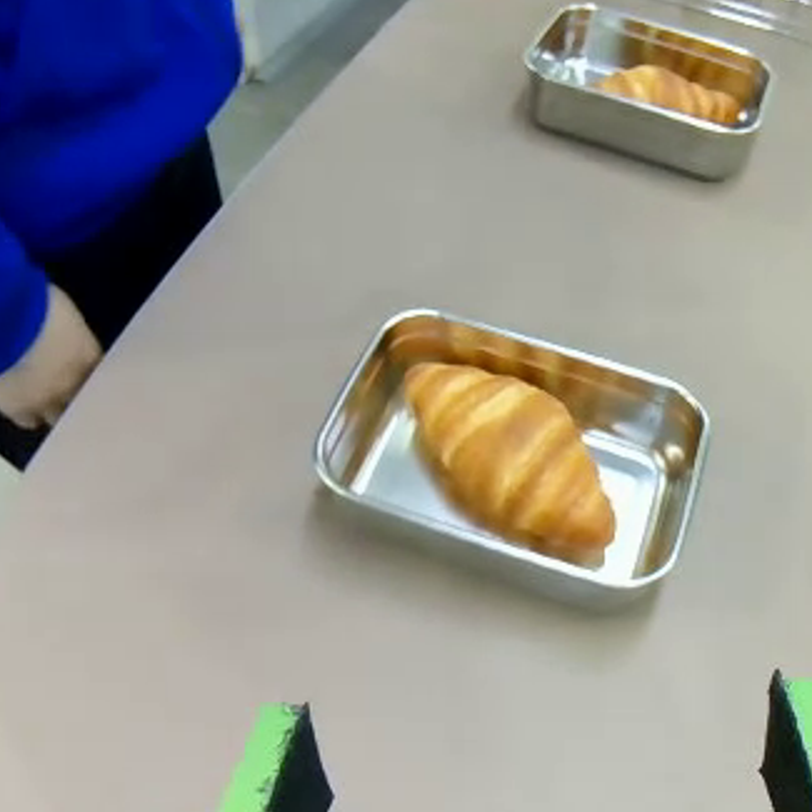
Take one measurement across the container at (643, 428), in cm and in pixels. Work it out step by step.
Physical size ≈ 12.4 cm
Edges: (476, 563), (549, 345)
Size in pixels = √((549 − 476)² + (563 − 345)²) = 230 px
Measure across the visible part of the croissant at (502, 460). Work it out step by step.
Physical size ≈ 7.3 cm
Edges: (449, 487), (575, 425)
Size in pixels = √((575 − 449)² + (487 − 425)²) = 140 px
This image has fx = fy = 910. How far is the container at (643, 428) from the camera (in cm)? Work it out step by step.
Distance from the camera = focal length × physical size ÷ size in pixels = 910 × 12.4 ÷ 230 = 49.1 cm
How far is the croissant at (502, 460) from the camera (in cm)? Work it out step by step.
Distance from the camera = focal length × physical size ÷ size in pixels = 910 × 7.3 ÷ 140 = 47.5 cm
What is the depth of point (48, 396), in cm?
52.0
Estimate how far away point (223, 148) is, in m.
1.97
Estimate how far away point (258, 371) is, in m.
0.53
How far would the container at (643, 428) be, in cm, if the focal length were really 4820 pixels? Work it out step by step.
Distance from the camera = focal length × physical size ÷ size in pixels = 4820 × 12.4 ÷ 230 = 259.9 cm
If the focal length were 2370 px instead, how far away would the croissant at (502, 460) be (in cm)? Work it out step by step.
Distance from the camera = focal length × physical size ÷ size in pixels = 2370 × 7.3 ÷ 140 = 123.6 cm
